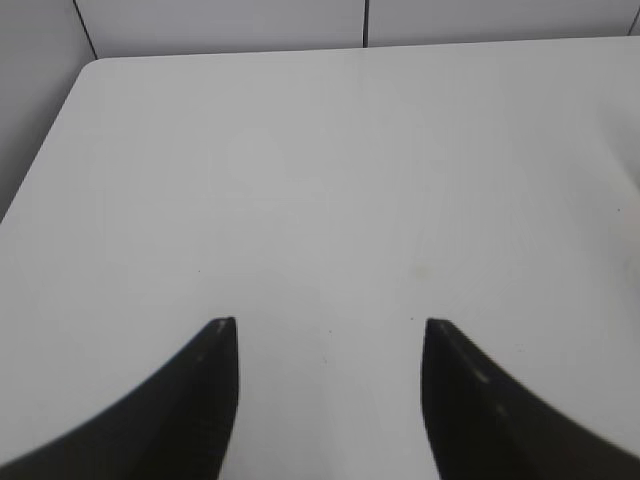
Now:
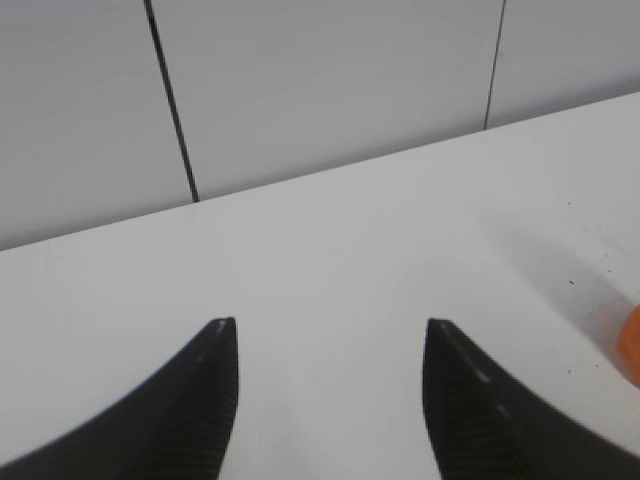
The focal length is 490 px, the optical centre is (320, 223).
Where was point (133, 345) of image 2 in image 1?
[317, 138]
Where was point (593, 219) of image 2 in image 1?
out of view
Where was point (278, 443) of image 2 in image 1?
[403, 204]
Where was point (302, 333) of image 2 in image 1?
[428, 154]
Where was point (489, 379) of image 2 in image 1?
on the gripper
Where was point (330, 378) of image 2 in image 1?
[442, 181]
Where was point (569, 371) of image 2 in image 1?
[611, 211]
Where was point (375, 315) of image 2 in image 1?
[482, 154]
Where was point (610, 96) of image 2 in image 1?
out of view
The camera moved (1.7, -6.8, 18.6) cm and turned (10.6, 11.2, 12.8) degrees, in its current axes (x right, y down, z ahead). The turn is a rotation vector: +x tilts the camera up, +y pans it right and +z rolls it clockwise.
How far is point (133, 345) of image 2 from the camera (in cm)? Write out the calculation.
Match in image 1: (317, 138)
Lens distortion: small
With the camera's turn undone = (317, 138) rotated by (-10.6, -11.2, -12.8) degrees = (212, 242)
Disparity in y = 242 - 345 = -103 px
Pixels from centre = 242 - 223 = 19 px
Depth = (focal length × move down - pixels from centre × move ahead) / disparity = (490 × (-6.8) - 19 × 18.6) / (-103) = (-3332 - 353.4) / (-103) = -3685.4 / (-103) = 35.8 cm
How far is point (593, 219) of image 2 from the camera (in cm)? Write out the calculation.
Match in image 1: out of view, so can't triangulate
Depth by eye ≈ 45.4 cm
